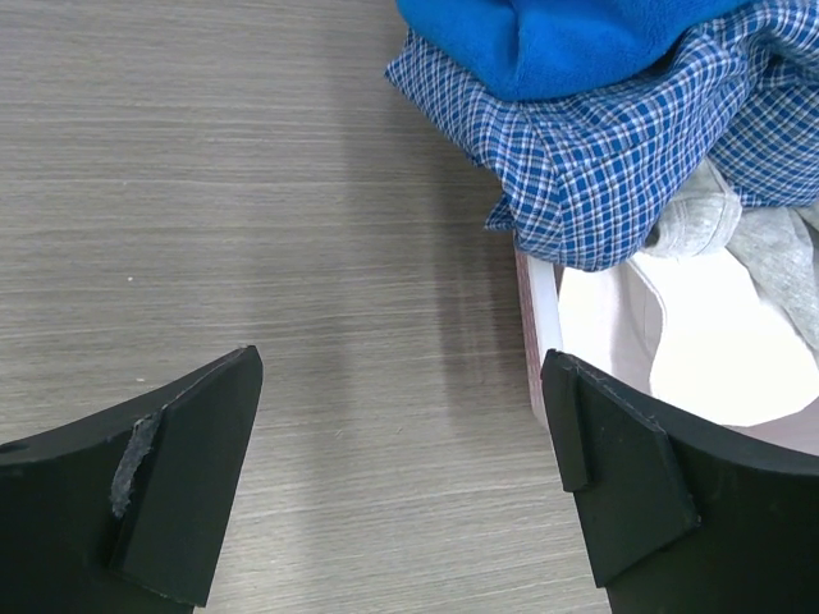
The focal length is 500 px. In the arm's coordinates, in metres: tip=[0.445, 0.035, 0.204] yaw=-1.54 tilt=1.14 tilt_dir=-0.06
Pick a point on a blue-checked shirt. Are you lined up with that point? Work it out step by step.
Blue-checked shirt: pixel (590, 165)
Where the gripper would land, going straight down: (352, 405)
Gap right in the image: about 0.071 m
Gap up in the image: about 0.079 m
Image right, in the arm's axes = (cos(yaw), sin(yaw)) = (cos(-1.54), sin(-1.54)) = (0.031, -1.000)
Image up, in the arm's axes = (-sin(yaw), cos(yaw)) = (1.000, 0.031)
Move = gap right * image right + gap up * image up = 0.071 * (0.031, -1.000) + 0.079 * (1.000, 0.031) = (0.081, -0.069) m
Goal = tip + move = (0.445, 0.035) + (0.081, -0.069) = (0.526, -0.034) m
Distance to move = sqrt(0.081^2 + (-0.069)^2) = 0.106 m
Lined up (within 0.02 m)? 0.106 >= 0.02, so no
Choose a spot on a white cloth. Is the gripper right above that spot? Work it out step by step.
White cloth: pixel (683, 329)
Where the gripper would land, going straight down: (352, 405)
Gap right in the image: about 0.152 m
Gap up in the image: about 0.032 m
Image right, in the arm's axes = (cos(yaw), sin(yaw)) = (cos(-1.54), sin(-1.54)) = (0.031, -1.000)
Image up, in the arm's axes = (-sin(yaw), cos(yaw)) = (1.000, 0.031)
Move = gap right * image right + gap up * image up = 0.152 * (0.031, -1.000) + 0.032 * (1.000, 0.031) = (0.037, -0.151) m
Goal = tip + move = (0.445, 0.035) + (0.037, -0.151) = (0.482, -0.116) m
Distance to move = sqrt(0.037^2 + (-0.151)^2) = 0.155 m
Lined up (within 0.02 m)? 0.155 >= 0.02, so no
